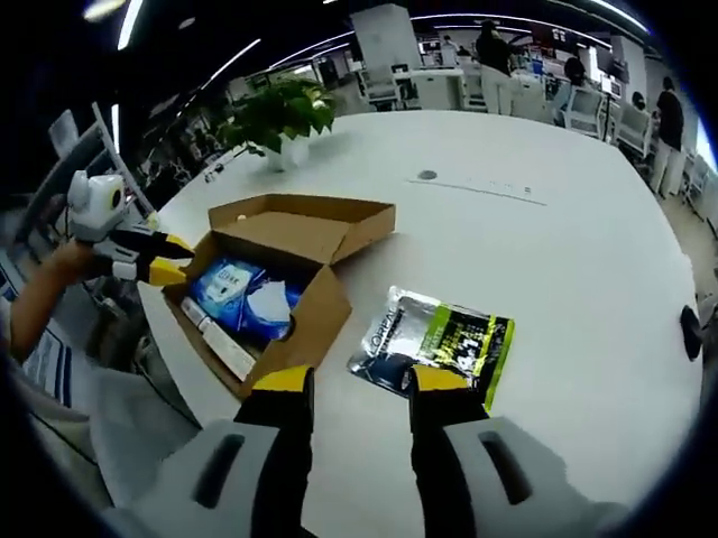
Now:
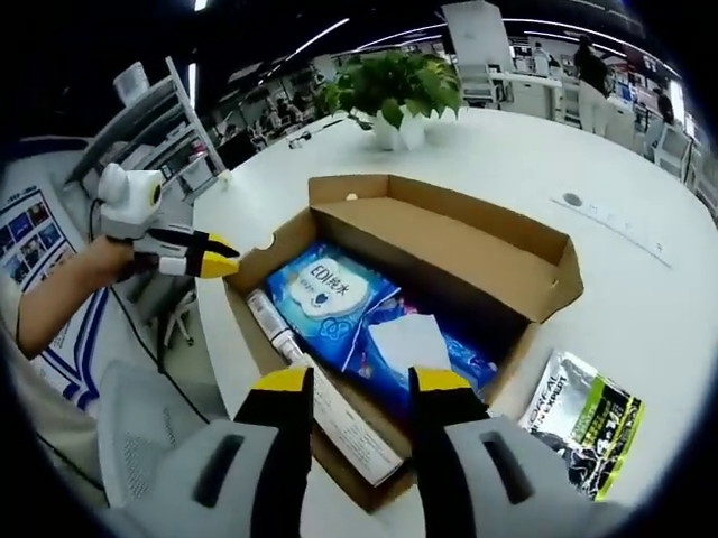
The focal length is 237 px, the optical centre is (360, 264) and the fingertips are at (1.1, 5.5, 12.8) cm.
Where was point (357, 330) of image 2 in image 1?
[242, 302]
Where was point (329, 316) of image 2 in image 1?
[228, 300]
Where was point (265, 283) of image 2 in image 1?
[190, 290]
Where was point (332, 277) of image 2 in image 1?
[230, 275]
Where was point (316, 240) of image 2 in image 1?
[220, 254]
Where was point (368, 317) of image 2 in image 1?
[248, 292]
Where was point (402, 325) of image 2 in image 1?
[264, 291]
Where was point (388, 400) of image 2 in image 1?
[256, 336]
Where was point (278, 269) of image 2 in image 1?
[198, 279]
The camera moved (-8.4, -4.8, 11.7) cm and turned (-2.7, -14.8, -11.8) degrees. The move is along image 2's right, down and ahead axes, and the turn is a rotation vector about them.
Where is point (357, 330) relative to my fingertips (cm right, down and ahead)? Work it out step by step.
Same point in image 1: (242, 302)
Lens distortion: small
Without the rotation = (242, 302) rotated by (2.7, 14.8, 11.8) degrees = (307, 271)
Shift in y = 271 - 330 = -59 px
Pixels from centre = 271 - 264 = 7 px
Depth = (focal length · move down - pixels from centre · move ahead) / shift = (237 · (-4.8) - 7 · 11.7) / (-59) = (-1137.6 - 81.9) / (-59) = -1219.5 / (-59) = 20.7 cm
Right of the camera = (x - centre x) · depth / focal length = (357 - 360) · 20.7 / 237 = -0.3 cm
Down from the camera = (y - centre y) · depth / focal length = (330 - 264) · 20.7 / 237 = 5.8 cm
From the fingertips = (right, down, depth) - fingertips = (-0.3, 5.8, 20.7) - (1.1, 5.5, 12.8) = (-1.4, 0.3, 7.9) cm
Between the fingers? no
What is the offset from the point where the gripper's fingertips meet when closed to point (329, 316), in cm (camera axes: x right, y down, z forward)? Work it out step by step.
Same point in image 1: (228, 300)
Lens distortion: noticeable, but triangulation still works here
Without the rotation = (228, 300) rotated by (2.7, 14.8, 11.8) degrees = (297, 267)
Shift in y = 267 - 316 = -49 px
Pixels from centre = 267 - 264 = 3 px
Depth = (focal length · move down - pixels from centre · move ahead) / shift = (237 · (-4.8) - 3 · 11.7) / (-49) = (-1137.6 - 35.1) / (-49) = -1172.7 / (-49) = 23.9 cm
Right of the camera = (x - centre x) · depth / focal length = (329 - 360) · 23.9 / 237 = -3.1 cm
Down from the camera = (y - centre y) · depth / focal length = (316 - 264) · 23.9 / 237 = 5.2 cm
From the fingertips = (right, down, depth) - fingertips = (-3.1, 5.2, 23.9) - (1.1, 5.5, 12.8) = (-4.2, -0.3, 11.1) cm
Between the fingers? no
